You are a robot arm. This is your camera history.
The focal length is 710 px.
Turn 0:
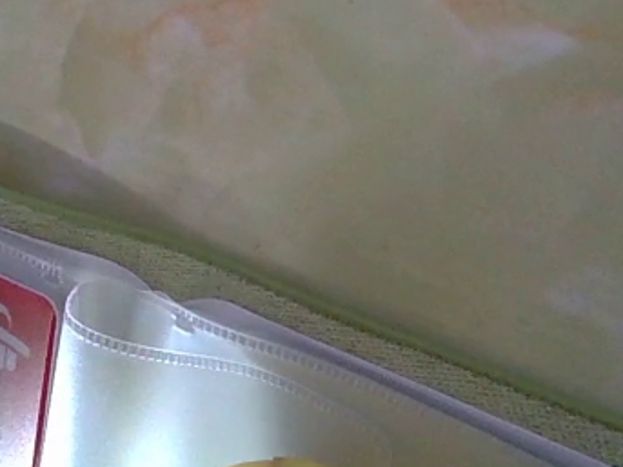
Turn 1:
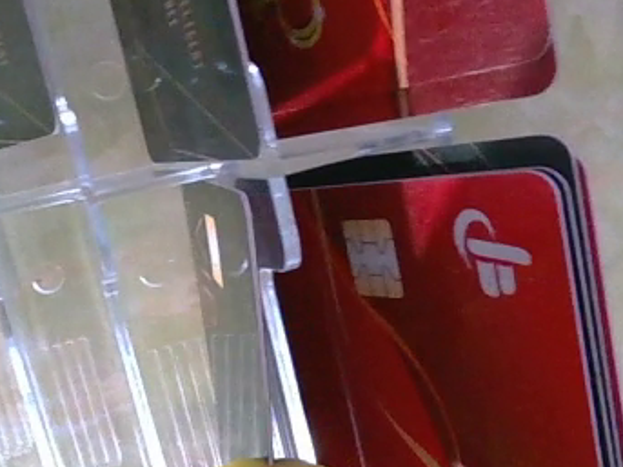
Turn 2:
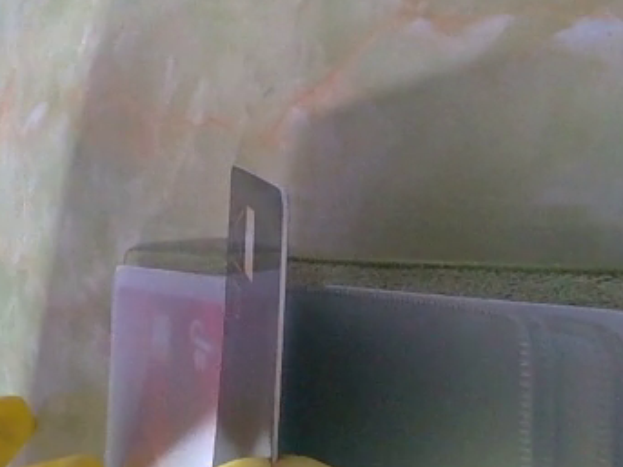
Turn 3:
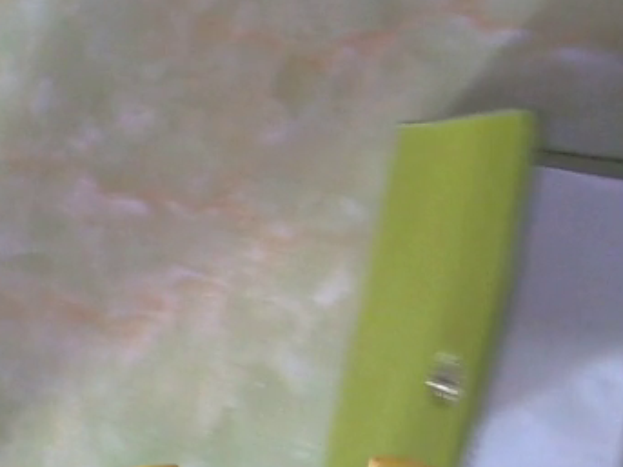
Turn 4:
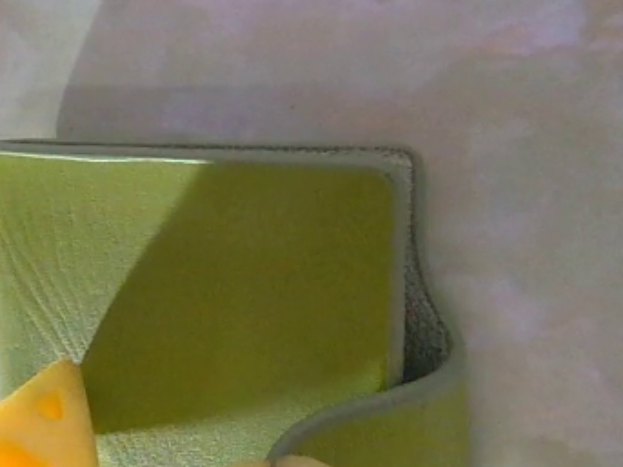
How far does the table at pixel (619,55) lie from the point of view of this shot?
0.093 meters
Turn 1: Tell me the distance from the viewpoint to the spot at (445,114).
0.086 meters
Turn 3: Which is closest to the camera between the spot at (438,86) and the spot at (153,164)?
the spot at (438,86)
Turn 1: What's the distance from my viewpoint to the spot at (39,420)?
0.180 meters
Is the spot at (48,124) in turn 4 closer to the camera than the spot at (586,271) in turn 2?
no
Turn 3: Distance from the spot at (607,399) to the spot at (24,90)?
0.232 meters
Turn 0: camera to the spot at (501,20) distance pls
0.081 meters
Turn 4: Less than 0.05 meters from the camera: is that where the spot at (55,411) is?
no
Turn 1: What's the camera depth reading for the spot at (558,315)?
0.080 meters
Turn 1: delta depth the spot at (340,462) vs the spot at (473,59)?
0.040 meters
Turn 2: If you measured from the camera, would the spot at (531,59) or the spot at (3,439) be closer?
the spot at (531,59)
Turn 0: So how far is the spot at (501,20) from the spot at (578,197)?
0.022 meters
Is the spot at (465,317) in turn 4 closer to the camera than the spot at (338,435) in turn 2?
yes
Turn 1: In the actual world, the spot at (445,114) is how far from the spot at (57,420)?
0.141 meters
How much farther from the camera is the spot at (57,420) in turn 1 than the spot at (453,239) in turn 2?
0.064 meters
